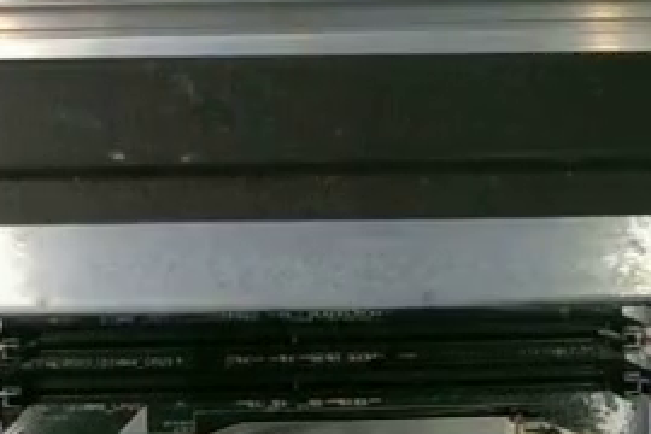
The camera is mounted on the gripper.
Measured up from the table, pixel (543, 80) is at 176 mm.
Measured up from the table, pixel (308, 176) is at 176 mm.
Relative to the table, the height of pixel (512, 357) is 31 mm.
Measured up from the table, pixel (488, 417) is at 32 mm.
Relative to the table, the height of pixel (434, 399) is 31 mm.
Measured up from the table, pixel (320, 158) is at 177 mm.
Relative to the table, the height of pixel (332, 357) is 30 mm.
